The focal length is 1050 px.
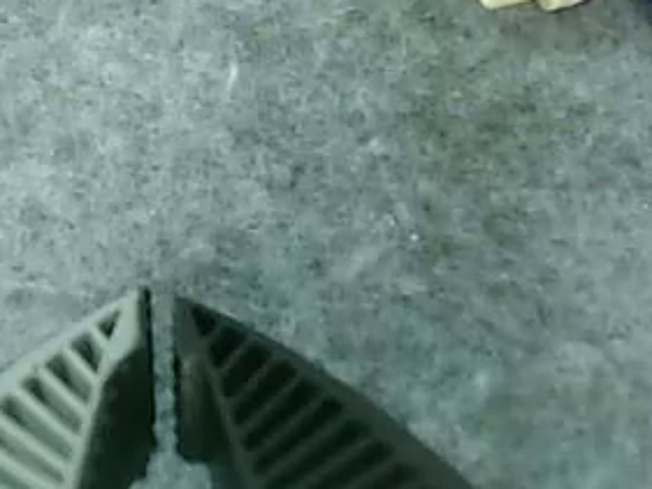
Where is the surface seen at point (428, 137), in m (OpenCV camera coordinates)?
(0.016, -0.016, 0.161)

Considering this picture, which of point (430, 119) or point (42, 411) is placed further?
point (430, 119)

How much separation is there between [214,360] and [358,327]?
0.04m

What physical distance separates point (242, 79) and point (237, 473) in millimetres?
70

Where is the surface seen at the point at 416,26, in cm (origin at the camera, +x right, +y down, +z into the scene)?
(1.4, -3.4, 16.3)

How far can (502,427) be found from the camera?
15.8 cm

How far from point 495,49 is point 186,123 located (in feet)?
0.17

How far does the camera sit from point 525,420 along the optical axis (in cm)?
15.9

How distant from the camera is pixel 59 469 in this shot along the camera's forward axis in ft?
0.32

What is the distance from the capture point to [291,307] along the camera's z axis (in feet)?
0.50

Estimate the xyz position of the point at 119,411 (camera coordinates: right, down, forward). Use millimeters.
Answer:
(-22, 17, 110)

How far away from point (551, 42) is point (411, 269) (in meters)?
0.04

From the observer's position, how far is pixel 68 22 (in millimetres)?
147

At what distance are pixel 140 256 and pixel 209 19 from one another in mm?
37

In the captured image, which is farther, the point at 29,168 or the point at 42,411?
the point at 29,168

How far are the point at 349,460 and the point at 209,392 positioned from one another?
0.02m

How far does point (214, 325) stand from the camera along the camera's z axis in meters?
0.13

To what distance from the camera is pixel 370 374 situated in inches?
6.08

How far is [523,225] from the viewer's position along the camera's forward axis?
163mm

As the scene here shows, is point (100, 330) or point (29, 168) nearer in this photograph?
point (100, 330)

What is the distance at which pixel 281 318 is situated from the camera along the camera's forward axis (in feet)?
0.50
